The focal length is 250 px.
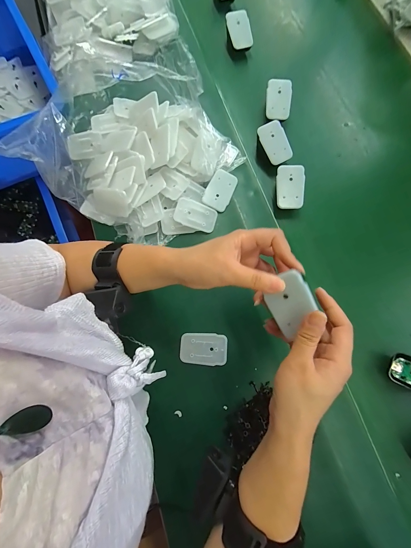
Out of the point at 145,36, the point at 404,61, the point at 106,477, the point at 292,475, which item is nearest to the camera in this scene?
the point at 106,477

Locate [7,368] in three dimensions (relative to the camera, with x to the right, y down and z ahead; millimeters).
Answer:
(-141, 67, 176)

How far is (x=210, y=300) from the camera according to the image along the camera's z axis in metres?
0.38

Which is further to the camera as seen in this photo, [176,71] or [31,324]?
[176,71]

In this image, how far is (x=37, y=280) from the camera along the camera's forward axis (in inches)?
10.44

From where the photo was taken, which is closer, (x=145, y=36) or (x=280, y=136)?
(x=280, y=136)

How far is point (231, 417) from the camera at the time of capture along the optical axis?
1.150ft

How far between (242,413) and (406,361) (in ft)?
0.79

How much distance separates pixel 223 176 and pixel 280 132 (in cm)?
11.9

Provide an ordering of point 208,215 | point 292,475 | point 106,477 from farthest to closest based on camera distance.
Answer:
point 208,215 > point 292,475 > point 106,477

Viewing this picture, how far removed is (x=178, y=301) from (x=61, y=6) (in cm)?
58.8

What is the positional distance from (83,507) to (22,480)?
48 mm

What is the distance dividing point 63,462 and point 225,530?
171 mm

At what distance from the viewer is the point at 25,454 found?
159mm

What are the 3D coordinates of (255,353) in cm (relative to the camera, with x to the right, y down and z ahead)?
(7.5, 11.8, 36.7)

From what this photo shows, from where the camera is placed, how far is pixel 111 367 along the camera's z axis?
0.767ft

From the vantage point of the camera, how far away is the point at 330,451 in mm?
337

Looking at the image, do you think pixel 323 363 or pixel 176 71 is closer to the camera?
pixel 323 363

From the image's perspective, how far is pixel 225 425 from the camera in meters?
0.35

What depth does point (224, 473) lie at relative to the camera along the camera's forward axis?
245mm

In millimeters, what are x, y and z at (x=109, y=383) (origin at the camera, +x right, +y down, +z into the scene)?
(-89, 101, 228)

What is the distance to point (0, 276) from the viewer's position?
226 millimetres

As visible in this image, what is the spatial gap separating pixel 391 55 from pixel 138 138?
0.59 m
